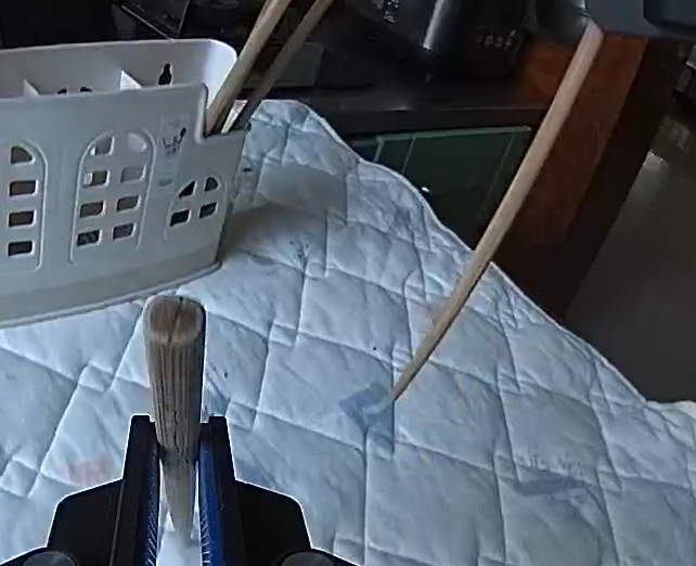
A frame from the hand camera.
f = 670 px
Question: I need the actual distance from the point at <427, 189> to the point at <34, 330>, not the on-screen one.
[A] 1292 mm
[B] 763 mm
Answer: B

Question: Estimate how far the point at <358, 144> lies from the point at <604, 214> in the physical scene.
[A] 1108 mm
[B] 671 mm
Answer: B

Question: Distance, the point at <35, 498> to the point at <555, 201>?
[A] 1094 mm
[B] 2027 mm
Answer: A

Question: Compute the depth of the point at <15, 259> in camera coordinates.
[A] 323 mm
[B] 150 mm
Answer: A

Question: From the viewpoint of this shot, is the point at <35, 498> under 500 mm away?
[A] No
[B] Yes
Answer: B

